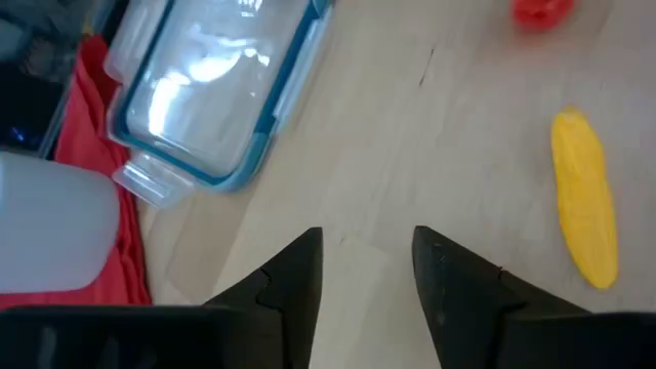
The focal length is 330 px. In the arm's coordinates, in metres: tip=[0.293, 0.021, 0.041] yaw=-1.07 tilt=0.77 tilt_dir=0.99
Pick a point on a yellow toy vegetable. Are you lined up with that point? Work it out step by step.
Yellow toy vegetable: pixel (586, 211)
Where the gripper would land, going straight down: (397, 258)
Offset right in the image ≈ 0.072 m
Offset up in the image ≈ 0.012 m
Image right, in the arm's axes = (cos(yaw), sin(yaw)) = (cos(-1.07), sin(-1.07)) = (0.480, -0.877)
Image up, in the arm's axes = (-sin(yaw), cos(yaw)) = (0.877, 0.480)
Move = offset right × image right + offset up × image up = 0.072 × (0.480, -0.877) + 0.012 × (0.877, 0.480) = (0.045, -0.057) m
New position = tip + move = (0.293, 0.021) + (0.045, -0.057) = (0.338, -0.036) m
Distance to move = √(0.045² + (-0.057)²) = 0.073 m
Lined up (within 0.02 m)? 0.073 ≥ 0.02, so no
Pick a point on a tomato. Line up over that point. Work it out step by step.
Tomato: pixel (538, 14)
Where the gripper would land, going straight down: (397, 258)
Offset right in the image ≈ 0.072 m
Offset up in the image ≈ 0.098 m
Image right, in the arm's axes = (cos(yaw), sin(yaw)) = (cos(-1.07), sin(-1.07)) = (0.480, -0.877)
Image up, in the arm's axes = (-sin(yaw), cos(yaw)) = (0.877, 0.480)
Move = offset right × image right + offset up × image up = 0.072 × (0.480, -0.877) + 0.098 × (0.877, 0.480) = (0.121, -0.016) m
New position = tip + move = (0.293, 0.021) + (0.121, -0.016) = (0.414, 0.005) m
Distance to move = √(0.121² + (-0.016)²) = 0.122 m
Lined up to begin with (within 0.02 m)? 0.122 ≥ 0.02, so no
